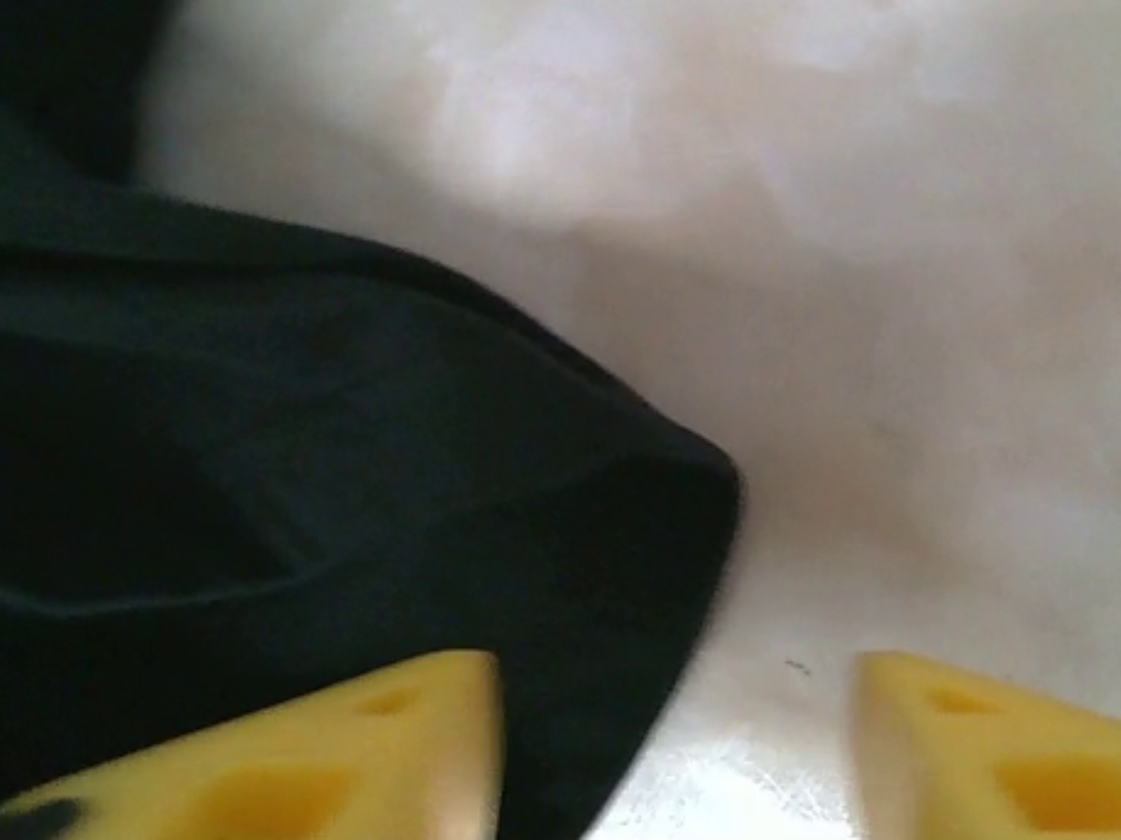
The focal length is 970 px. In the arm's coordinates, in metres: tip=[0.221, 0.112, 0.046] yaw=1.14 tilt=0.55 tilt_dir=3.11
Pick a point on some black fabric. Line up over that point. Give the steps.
Black fabric: at (216, 466)
Spot straight below the gripper: (737, 608)
Offset right in the image ≈ -0.065 m
Offset up in the image ≈ 0.020 m
Image right, in the arm's axes = (cos(yaw), sin(yaw)) = (cos(1.14), sin(1.14)) = (0.418, 0.909)
Image up, in the arm's axes = (-sin(yaw), cos(yaw)) = (-0.909, 0.418)
Move = offset right × image right + offset up × image up = -0.065 × (0.418, 0.909) + 0.020 × (-0.909, 0.418) = (-0.045, -0.051) m
Goal = tip + move = (0.221, 0.112) + (-0.045, -0.051) = (0.176, 0.061) m
Length of the move = √((-0.045)² + (-0.051)²) = 0.068 m
Already lined up (within 0.02 m)? 0.068 ≥ 0.02, so no
